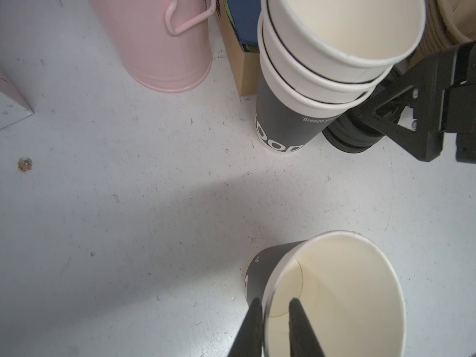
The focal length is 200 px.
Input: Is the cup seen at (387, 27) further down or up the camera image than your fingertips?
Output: up
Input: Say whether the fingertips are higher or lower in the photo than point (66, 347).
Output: higher
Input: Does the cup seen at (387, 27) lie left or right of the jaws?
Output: right
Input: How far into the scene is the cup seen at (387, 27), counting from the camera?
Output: approximately 4.4 inches
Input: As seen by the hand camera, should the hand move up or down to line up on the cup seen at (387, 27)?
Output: up
